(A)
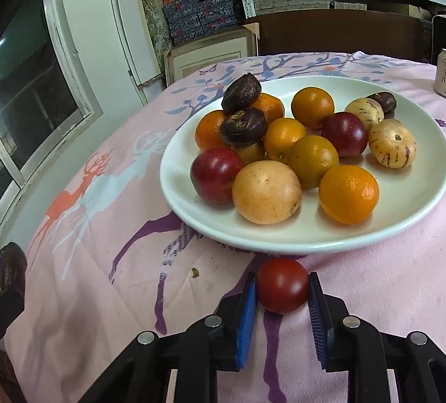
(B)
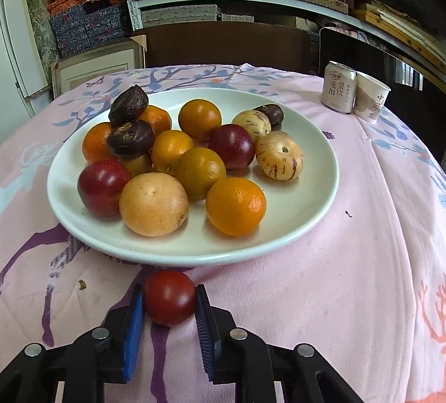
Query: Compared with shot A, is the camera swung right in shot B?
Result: yes
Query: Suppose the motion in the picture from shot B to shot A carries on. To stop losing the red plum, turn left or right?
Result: right
